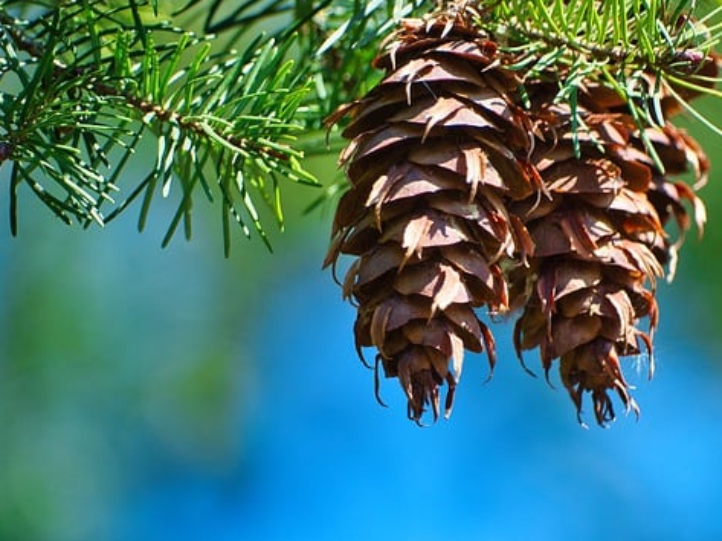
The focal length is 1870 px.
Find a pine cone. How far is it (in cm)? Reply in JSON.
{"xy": [432, 202], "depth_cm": 35.6}
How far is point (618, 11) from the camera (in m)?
0.35
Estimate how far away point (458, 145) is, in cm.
36.1
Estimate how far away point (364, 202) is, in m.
0.36
